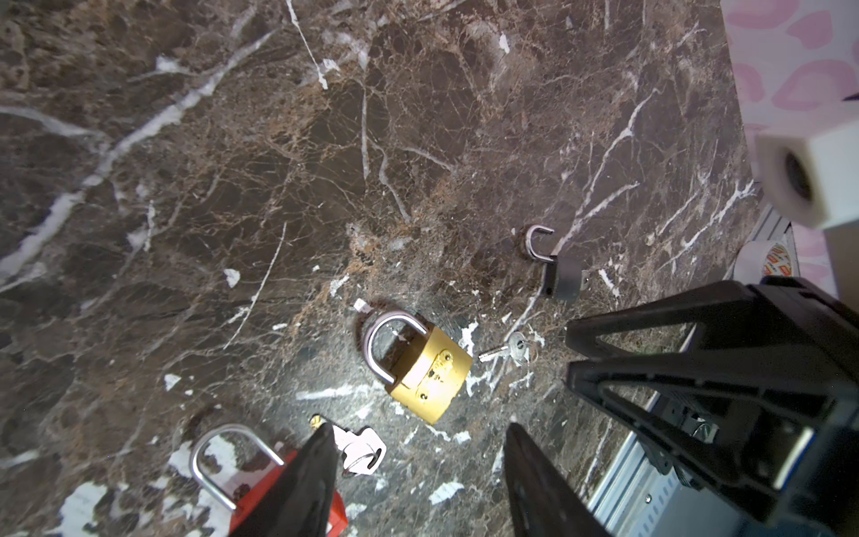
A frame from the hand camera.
1. On which side of the red padlock @ column 228, row 428 do the gripper's jaws appear in the photo, left or right?
right
2. Is the brass padlock @ column 425, row 381 within reach for the gripper fingertips if they can only go 5 cm in a straight line? Answer yes or no.
no
3. Is 7 cm forward too short, in the sense that the gripper's fingertips would stop short of the red padlock @ column 228, row 428? Answer yes or no.
no
